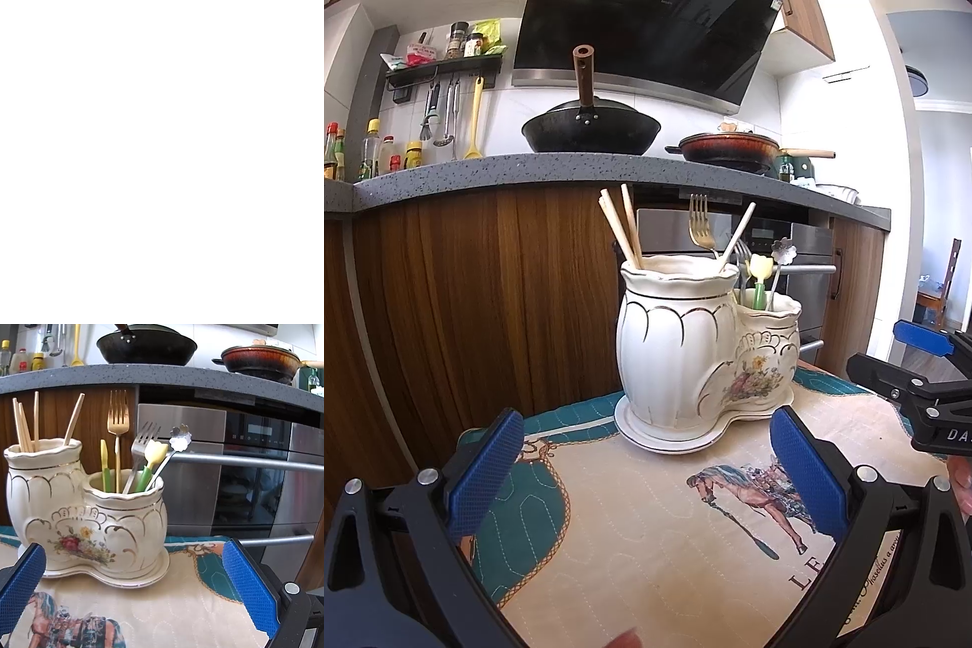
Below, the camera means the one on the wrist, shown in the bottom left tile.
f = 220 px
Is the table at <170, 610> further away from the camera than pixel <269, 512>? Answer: no
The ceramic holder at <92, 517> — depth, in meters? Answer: Approximately 0.189 m.
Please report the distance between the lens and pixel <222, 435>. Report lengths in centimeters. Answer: 48.3 cm.
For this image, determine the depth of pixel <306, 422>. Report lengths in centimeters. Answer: I'd say 54.2 cm.
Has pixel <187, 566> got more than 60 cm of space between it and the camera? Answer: no
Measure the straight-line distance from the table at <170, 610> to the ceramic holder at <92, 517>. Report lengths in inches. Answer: Looks like 4.8 in.
